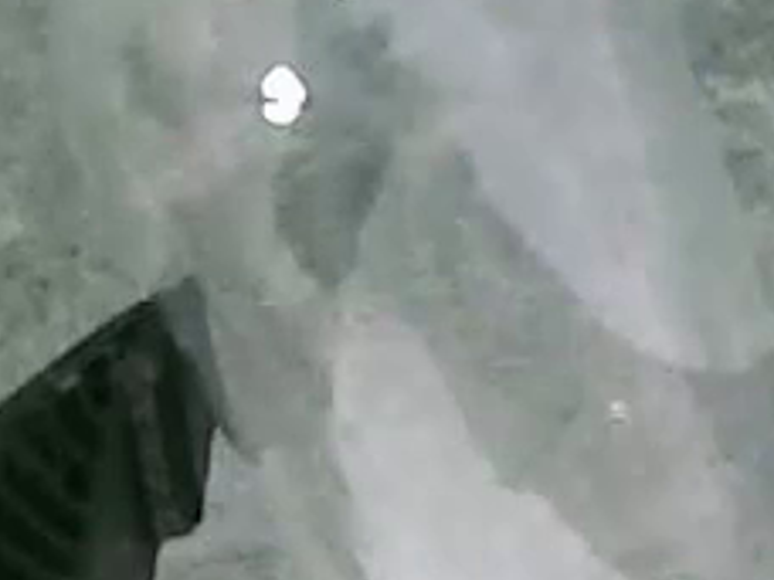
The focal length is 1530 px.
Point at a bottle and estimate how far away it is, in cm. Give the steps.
Pixel: (378, 83)
Edges: (205, 319), (718, 142)
Size in pixels = sqrt((718 - 205)**2 + (319 - 142)**2) = 543 px
Physical size ~ 4.9 cm
Depth = focal length * physical size / size in pixels = 1530 * 4.9 / 543 = 13.8 cm
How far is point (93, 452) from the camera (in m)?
0.114
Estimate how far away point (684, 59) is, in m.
0.136
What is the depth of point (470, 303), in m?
0.133
